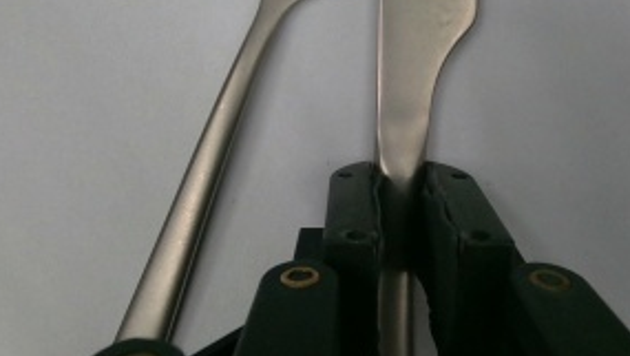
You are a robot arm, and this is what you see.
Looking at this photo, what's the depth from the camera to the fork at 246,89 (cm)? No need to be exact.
approximately 11 centimeters
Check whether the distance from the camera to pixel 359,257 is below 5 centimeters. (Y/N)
N
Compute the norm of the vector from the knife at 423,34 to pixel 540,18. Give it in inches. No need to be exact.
approximately 1 inch
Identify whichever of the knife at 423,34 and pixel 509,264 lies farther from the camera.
the knife at 423,34
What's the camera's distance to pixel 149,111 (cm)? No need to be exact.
approximately 11 centimeters
